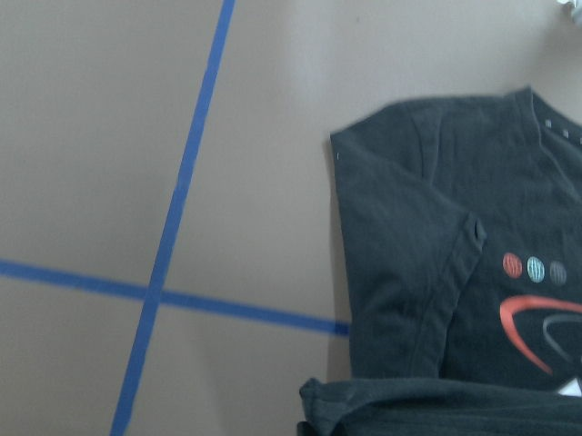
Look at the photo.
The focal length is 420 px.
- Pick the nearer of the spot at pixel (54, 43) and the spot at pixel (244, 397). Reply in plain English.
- That's the spot at pixel (244, 397).
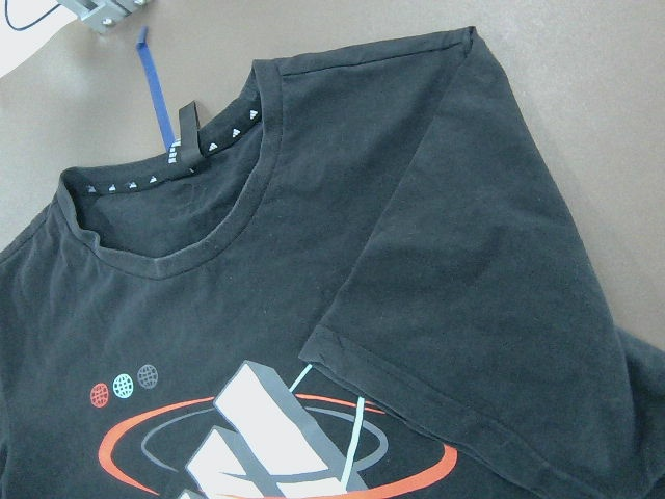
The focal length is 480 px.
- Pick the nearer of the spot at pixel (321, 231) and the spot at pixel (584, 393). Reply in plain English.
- That's the spot at pixel (584, 393).
